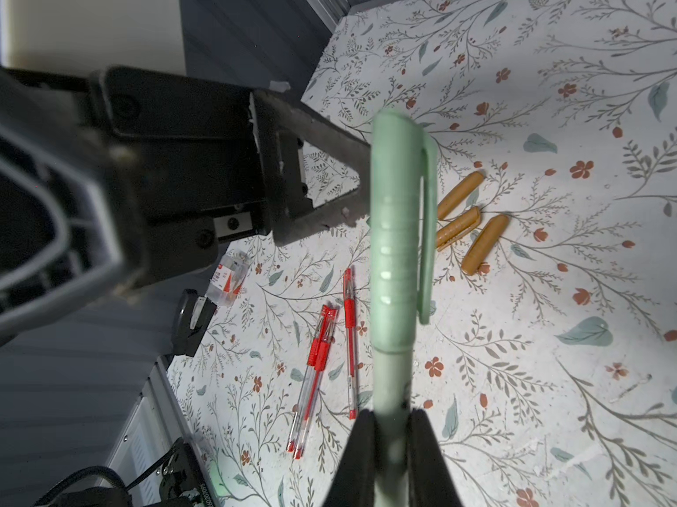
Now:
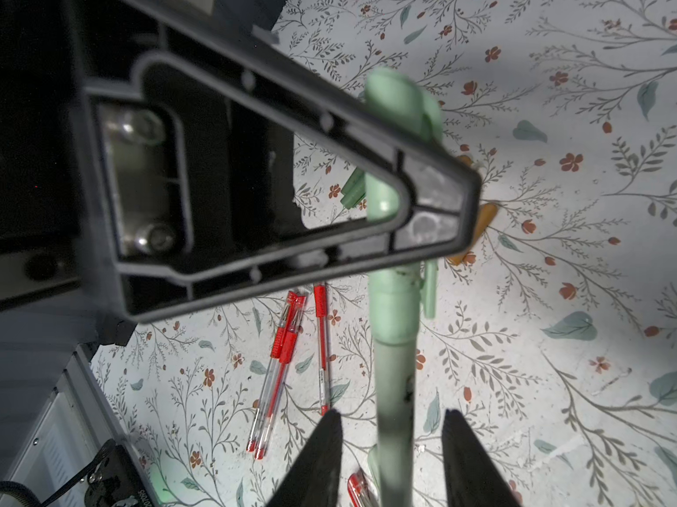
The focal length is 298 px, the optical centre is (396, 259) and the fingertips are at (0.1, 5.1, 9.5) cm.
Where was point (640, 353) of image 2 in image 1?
[660, 358]
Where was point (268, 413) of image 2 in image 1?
[305, 417]
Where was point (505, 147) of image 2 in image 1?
[516, 160]
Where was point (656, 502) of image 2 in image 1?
out of view
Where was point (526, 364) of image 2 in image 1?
[540, 370]
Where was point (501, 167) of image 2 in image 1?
[513, 180]
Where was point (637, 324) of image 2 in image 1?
[656, 328]
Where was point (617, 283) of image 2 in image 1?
[633, 287]
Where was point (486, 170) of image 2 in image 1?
[498, 183]
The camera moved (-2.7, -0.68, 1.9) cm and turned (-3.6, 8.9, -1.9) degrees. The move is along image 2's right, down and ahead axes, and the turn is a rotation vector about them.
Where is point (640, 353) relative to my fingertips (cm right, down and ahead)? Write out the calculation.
Match in image 1: (660, 358)
Lens distortion: small
Corrected for the turn = (660, 358) rotated by (3.6, -8.9, 1.9) degrees = (581, 335)
Shift in x = 581 − 640 = -59 px
Pixels from centre = 581 − 396 = 185 px
Depth = (focal length × move right − pixels from centre × move ahead) ÷ shift = (298 × (-2.7) − 185 × 1.9) ÷ (-59) = (-804.6 − 351.5) ÷ (-59) = -1156.1 ÷ (-59) = 19.6 cm
Right of the camera ≈ 16.1 cm
Down from the camera ≈ 5.8 cm
Offset = (right, down, depth) − fingertips = (16.1, 5.8, 19.6) − (0.1, 5.1, 9.5) = (16.0, 0.7, 10.1) cm
Would the fingertips close on that exact spot? no
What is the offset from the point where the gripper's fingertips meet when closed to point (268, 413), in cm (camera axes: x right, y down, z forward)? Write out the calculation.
Match in image 1: (305, 417)
Lens distortion: small
Corrected for the turn = (305, 417) rotated by (3.6, -8.9, 1.9) degrees = (250, 399)
Shift in x = 250 − 268 = -18 px
Pixels from centre = 250 − 396 = -146 px
Depth = (focal length × move right − pixels from centre × move ahead) ÷ shift = (298 × (-2.7) − (-146) × 1.9) ÷ (-18) = (-804.6 − (-277.4)) ÷ (-18) = -527.2 ÷ (-18) = 29.3 cm
Right of the camera ≈ -12.6 cm
Down from the camera ≈ 14.2 cm
Offset = (right, down, depth) − fingertips = (-12.6, 14.2, 29.3) − (0.1, 5.1, 9.5) = (-12.7, 9.1, 19.8) cm
Would the fingertips close on that exact spot? no
